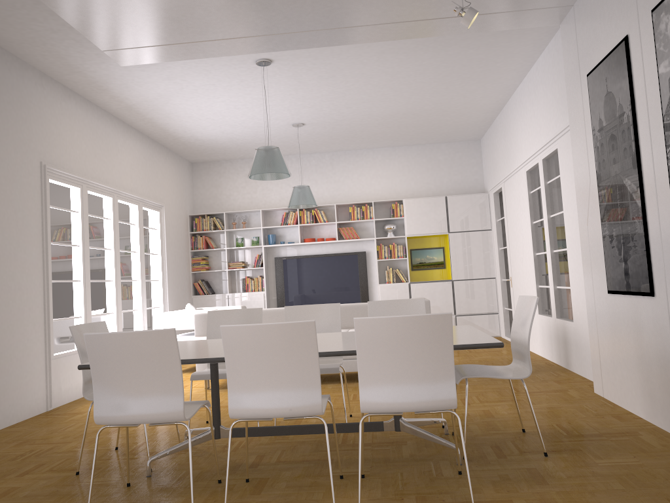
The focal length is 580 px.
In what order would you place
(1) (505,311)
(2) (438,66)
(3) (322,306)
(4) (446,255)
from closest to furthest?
(3) (322,306)
(2) (438,66)
(1) (505,311)
(4) (446,255)

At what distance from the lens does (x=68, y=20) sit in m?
4.65

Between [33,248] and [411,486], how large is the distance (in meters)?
4.49

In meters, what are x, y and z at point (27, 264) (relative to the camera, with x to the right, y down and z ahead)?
(-2.99, 0.24, 5.64)

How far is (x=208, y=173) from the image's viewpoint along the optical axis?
10902 millimetres

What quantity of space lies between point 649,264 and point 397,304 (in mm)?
1887

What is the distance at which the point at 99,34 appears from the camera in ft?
16.2

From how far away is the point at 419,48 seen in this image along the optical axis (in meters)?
6.12

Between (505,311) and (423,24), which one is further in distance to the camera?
(505,311)

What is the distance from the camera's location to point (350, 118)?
859 cm

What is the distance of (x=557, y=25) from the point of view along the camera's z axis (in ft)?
18.9

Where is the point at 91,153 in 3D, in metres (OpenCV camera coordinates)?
(-2.96, -1.04, 7.08)

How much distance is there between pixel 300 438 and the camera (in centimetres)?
418

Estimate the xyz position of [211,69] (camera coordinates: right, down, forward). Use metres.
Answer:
(-1.35, -1.86, 6.33)

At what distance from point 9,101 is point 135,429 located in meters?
3.32

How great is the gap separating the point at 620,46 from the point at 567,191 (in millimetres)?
2105

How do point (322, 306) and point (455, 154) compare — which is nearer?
point (322, 306)

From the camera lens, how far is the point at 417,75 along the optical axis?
6947 mm

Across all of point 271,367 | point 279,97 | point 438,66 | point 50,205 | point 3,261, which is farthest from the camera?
point 279,97

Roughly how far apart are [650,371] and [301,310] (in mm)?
2625

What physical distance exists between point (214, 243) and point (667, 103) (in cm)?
842

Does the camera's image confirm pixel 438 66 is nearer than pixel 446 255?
Yes

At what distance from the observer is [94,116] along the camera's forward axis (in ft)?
23.6
